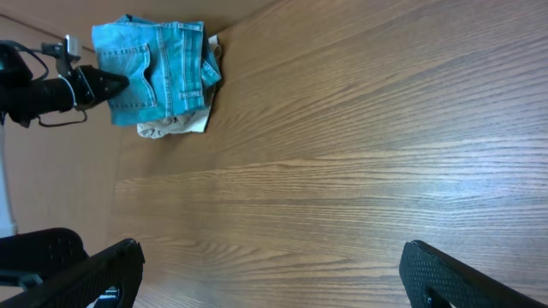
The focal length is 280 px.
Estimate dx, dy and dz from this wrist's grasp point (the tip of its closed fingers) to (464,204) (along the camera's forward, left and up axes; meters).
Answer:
(0.250, -0.242, -0.030)

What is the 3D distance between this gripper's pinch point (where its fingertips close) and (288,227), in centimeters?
41.2

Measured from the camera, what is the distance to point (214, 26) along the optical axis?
0.733m

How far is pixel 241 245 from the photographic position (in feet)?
1.812

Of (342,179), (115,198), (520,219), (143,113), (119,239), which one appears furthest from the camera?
(115,198)

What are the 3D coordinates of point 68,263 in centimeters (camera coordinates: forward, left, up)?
(38.9, 28.8, -15.7)

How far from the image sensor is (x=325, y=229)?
0.451 meters

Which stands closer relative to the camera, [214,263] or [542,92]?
[542,92]

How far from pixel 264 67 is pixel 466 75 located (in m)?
0.380

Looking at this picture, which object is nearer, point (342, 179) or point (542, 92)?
point (542, 92)

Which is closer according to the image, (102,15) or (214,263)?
(214,263)

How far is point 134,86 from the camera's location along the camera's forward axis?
1.983 ft

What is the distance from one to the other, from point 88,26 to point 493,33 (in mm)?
911

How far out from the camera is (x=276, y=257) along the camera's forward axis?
49.7 cm

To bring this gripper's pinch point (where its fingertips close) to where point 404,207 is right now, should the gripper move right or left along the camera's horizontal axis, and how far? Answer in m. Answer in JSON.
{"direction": "right", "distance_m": 0.186}

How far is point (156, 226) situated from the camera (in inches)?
29.44

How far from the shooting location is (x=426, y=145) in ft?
1.262

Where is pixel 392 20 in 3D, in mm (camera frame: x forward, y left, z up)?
(453, -199, 218)

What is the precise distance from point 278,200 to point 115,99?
417mm

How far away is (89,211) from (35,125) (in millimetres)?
303

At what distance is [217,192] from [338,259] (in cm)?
30.9

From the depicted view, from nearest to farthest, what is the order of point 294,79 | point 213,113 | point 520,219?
1. point 520,219
2. point 294,79
3. point 213,113

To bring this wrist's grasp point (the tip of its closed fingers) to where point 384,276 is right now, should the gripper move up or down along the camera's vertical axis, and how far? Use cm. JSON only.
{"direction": "down", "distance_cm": 13.8}

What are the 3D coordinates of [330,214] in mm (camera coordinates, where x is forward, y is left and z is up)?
(451, -95, -100)

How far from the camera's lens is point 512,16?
0.354 meters

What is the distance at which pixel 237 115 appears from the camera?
2.081ft

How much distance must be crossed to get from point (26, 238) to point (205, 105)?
0.429 metres
